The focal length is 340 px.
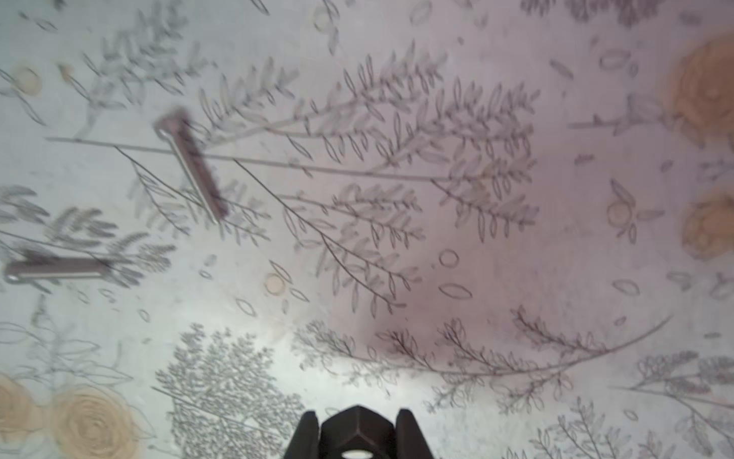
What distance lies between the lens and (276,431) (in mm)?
131

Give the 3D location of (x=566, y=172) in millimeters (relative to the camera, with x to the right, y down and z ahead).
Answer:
(65, -17, 112)

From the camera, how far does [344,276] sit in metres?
0.121

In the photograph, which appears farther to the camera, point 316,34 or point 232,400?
point 232,400

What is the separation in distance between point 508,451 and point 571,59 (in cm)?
12.9

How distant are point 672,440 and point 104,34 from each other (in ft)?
0.785

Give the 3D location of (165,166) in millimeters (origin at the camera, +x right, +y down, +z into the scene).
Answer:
(-72, -21, 119)

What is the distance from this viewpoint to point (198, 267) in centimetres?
12.3

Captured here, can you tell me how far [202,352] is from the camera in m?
0.128

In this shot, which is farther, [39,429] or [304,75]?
[39,429]

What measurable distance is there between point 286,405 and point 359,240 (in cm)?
6.7

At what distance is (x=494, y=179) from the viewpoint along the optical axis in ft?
0.373

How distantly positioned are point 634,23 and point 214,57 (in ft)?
0.430

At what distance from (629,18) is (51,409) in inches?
9.79

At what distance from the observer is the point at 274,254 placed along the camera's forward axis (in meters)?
0.121

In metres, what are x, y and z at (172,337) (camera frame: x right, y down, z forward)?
(-0.075, 0.039, 0.128)

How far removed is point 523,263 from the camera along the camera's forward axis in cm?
11.7

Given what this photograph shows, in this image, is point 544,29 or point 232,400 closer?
point 544,29

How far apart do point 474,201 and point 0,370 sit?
0.199 metres

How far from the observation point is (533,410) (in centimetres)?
12.4

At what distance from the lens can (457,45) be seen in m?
0.109
